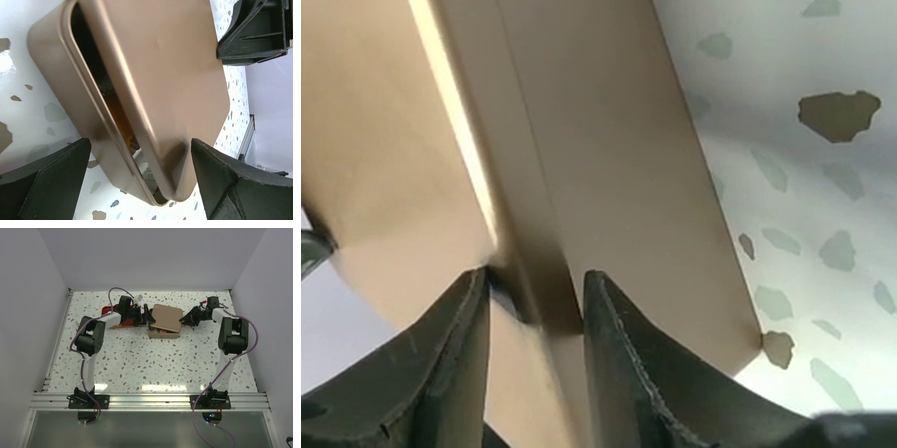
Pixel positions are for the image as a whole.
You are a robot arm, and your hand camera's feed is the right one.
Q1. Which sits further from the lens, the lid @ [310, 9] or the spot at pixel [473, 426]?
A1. The farther one is the lid @ [310, 9].

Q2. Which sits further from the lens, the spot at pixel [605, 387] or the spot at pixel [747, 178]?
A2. The farther one is the spot at pixel [747, 178].

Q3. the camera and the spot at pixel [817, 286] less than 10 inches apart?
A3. Yes.

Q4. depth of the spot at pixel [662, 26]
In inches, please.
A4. Somewhere near 6.2 inches.

